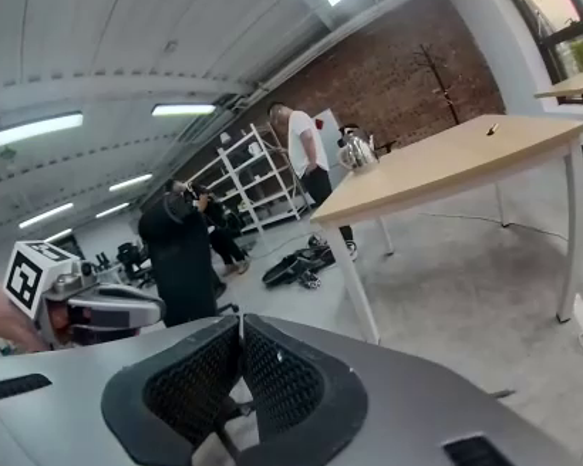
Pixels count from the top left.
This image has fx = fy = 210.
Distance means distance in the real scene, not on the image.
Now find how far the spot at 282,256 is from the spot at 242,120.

approximately 309.7 centimetres

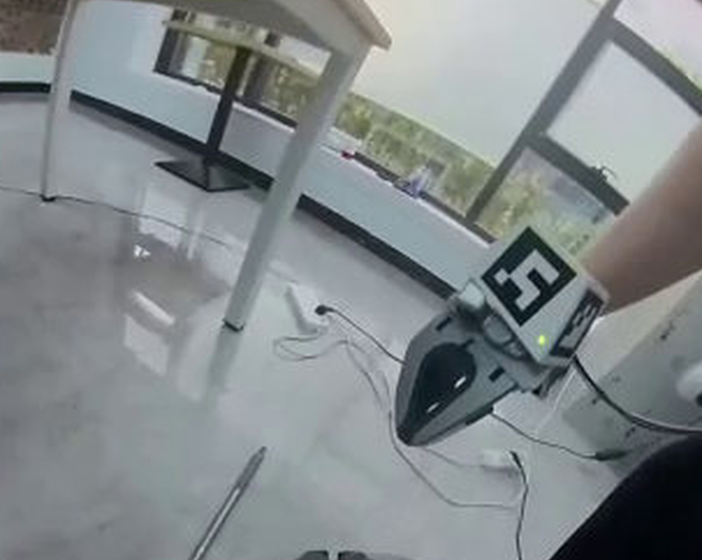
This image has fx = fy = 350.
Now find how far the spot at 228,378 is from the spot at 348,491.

approximately 36.5 centimetres

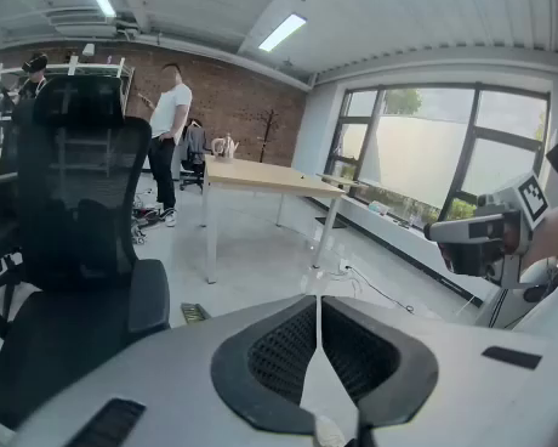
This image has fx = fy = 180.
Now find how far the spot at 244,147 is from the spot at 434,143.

approximately 358.1 centimetres

